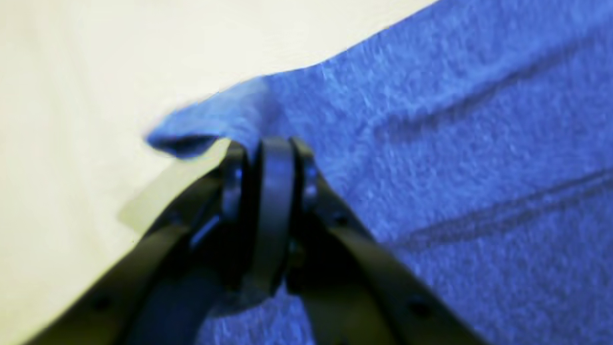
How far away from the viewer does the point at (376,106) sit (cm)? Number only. 22.3
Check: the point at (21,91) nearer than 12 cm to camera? No.
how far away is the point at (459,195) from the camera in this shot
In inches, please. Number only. 8.8
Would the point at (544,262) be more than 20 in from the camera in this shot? No.
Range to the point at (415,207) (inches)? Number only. 8.5
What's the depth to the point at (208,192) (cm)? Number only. 9.5
